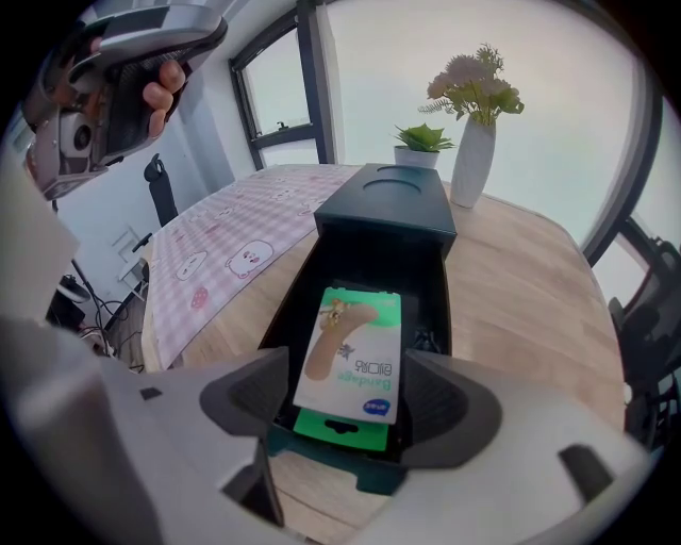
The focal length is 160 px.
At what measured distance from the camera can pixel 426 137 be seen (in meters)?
0.25

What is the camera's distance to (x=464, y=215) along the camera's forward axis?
0.28 meters

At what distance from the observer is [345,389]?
98mm

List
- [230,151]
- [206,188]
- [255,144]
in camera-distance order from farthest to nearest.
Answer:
[206,188]
[255,144]
[230,151]

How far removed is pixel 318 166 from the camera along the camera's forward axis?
61.7 cm

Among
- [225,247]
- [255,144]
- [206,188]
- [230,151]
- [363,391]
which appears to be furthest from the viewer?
[206,188]

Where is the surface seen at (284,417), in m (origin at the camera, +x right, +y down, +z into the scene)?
(-0.050, 0.122, 0.103)

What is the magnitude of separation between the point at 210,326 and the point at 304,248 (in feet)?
0.57

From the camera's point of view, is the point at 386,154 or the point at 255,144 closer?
the point at 386,154

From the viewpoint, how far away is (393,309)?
0.14 m

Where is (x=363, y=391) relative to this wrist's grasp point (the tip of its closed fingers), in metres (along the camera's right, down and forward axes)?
(0.021, 0.029, -0.010)

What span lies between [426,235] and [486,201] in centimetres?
38.7

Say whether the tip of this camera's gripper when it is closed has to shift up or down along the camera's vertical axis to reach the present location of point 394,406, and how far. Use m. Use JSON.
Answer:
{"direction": "down", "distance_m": 0.037}

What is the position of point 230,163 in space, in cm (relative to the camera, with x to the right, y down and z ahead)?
(-107.7, -104.1, 116.4)

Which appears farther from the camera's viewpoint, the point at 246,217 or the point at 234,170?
the point at 234,170

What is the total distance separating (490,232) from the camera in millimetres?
236

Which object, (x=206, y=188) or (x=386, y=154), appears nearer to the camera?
(x=386, y=154)

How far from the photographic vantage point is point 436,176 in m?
0.24

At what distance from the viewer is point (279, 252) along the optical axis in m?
0.24

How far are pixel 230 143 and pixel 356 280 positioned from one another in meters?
1.84

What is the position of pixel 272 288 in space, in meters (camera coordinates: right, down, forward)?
(-0.091, 0.021, 0.197)

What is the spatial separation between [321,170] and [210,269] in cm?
52.7

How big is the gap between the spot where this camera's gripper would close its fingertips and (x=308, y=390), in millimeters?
37

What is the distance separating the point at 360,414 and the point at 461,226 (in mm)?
320

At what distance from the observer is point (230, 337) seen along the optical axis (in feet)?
0.51

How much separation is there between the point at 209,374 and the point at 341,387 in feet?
0.28

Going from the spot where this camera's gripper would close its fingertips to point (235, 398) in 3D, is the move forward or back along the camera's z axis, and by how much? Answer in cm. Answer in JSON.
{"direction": "back", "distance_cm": 6.5}
